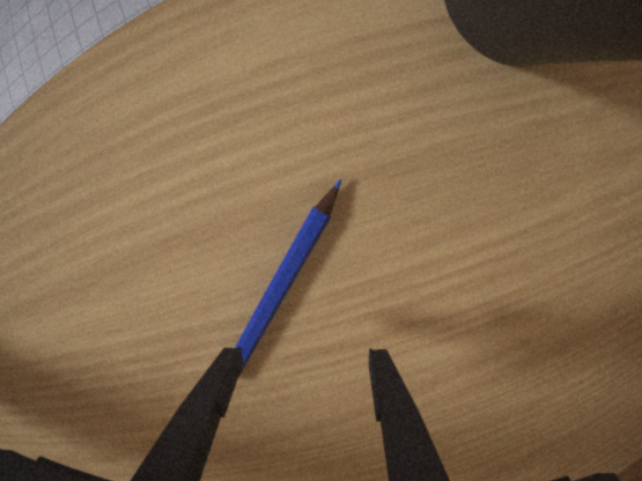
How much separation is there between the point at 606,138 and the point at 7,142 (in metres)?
0.319

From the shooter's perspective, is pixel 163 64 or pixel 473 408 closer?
pixel 163 64

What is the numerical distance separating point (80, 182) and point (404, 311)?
0.167 meters

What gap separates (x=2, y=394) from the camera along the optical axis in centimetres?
18.2

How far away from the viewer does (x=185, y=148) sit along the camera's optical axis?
145mm

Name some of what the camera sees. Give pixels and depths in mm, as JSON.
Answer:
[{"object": "pencil", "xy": [287, 273], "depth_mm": 151}, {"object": "cup", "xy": [610, 7], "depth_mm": 51}]

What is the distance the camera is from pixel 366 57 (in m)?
0.137

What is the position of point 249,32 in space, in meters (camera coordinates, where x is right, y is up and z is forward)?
(-0.030, 0.086, 0.133)

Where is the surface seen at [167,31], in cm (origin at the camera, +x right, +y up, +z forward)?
(-6.8, 9.0, 13.1)

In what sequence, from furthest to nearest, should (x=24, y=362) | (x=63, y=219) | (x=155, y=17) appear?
(x=24, y=362) → (x=63, y=219) → (x=155, y=17)

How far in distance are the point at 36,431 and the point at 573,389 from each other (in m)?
0.383

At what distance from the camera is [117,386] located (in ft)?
0.577

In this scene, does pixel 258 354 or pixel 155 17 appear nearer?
pixel 155 17

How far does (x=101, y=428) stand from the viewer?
185 mm

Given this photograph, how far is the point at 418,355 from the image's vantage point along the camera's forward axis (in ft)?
0.566

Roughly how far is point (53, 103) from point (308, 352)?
177 millimetres

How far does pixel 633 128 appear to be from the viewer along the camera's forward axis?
144 millimetres

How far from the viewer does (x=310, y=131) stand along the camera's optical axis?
0.474 feet
